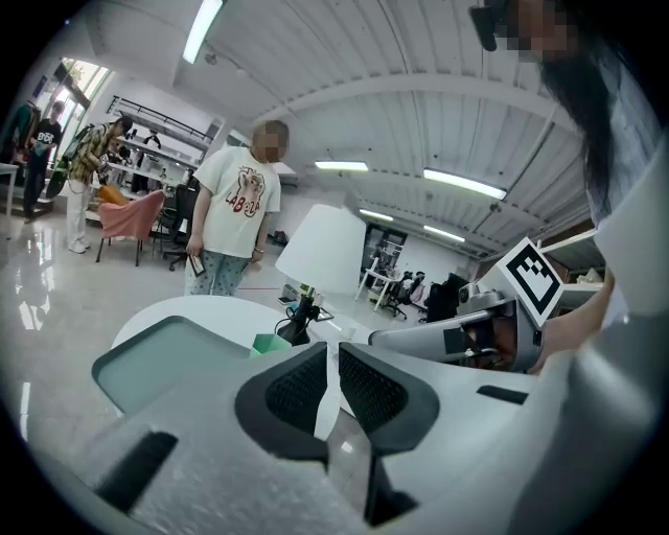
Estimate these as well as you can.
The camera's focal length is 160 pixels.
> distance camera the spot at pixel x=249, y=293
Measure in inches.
around 73.0 in
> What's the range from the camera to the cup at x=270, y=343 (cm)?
around 26.3 cm
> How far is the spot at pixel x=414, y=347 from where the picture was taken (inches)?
around 4.4 in
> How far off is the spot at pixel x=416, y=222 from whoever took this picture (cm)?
around 436.5 cm
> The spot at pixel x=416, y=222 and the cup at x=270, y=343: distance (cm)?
around 508.0 cm
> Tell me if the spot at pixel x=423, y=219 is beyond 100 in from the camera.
yes
